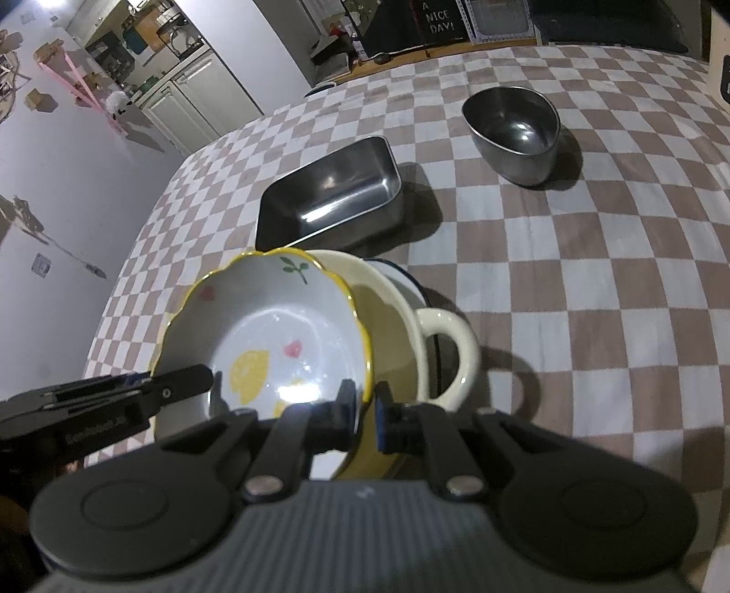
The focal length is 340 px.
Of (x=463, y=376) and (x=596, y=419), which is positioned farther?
(x=596, y=419)

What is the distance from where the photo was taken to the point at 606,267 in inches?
7.42

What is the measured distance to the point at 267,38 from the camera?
1.47m

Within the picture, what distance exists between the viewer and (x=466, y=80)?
1.149 feet

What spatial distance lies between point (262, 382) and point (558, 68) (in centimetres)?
48.1

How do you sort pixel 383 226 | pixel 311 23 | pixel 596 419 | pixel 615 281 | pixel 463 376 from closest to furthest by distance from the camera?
1. pixel 463 376
2. pixel 596 419
3. pixel 615 281
4. pixel 383 226
5. pixel 311 23

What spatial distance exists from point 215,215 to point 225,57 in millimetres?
1966

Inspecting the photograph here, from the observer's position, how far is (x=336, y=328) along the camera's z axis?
0.17 m

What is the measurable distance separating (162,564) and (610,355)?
0.733ft

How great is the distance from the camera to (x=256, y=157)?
467 millimetres

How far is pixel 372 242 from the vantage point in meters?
0.28

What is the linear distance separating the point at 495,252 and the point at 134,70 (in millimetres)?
3476

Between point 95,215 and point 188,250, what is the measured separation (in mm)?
727

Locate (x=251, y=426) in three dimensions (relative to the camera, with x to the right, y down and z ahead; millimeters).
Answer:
(-30, 30, 81)

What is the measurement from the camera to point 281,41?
1.49 metres

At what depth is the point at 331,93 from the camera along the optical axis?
477mm

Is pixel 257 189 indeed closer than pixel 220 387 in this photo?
No

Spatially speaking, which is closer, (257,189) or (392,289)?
(392,289)

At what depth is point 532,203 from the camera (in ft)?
0.77

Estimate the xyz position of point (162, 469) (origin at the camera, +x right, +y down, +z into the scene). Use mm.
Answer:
(-41, 32, 54)

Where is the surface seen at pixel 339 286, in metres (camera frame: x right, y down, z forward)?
(-0.011, -0.010, 0.148)

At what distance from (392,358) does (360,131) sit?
0.34 m

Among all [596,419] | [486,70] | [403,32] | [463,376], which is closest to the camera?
[463,376]
